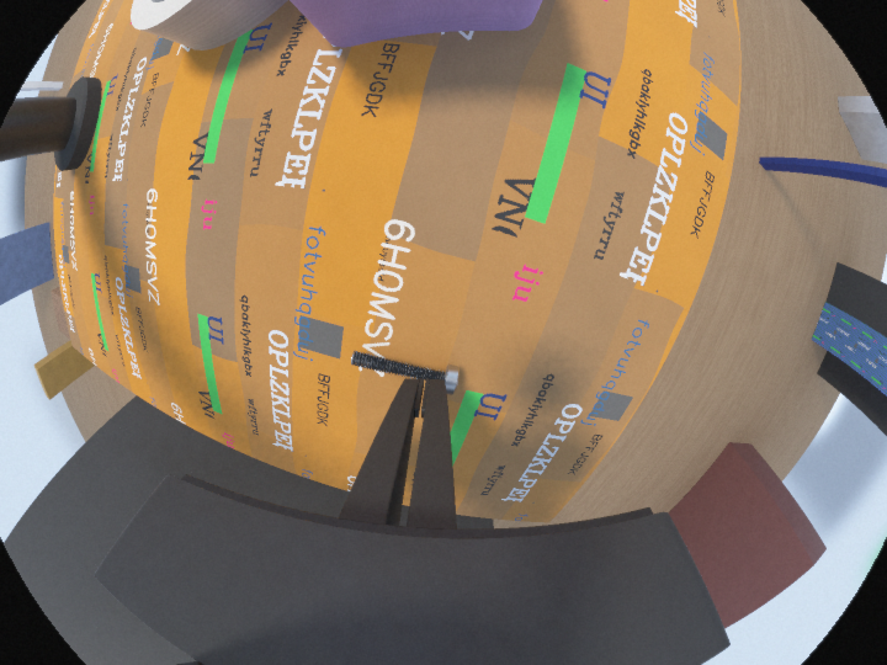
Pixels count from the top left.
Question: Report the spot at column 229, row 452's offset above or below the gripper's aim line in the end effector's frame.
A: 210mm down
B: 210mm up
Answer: A

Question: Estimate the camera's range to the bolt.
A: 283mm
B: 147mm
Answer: B

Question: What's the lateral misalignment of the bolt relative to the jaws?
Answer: 9mm left

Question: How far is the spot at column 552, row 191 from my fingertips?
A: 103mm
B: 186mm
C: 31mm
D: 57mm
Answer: A

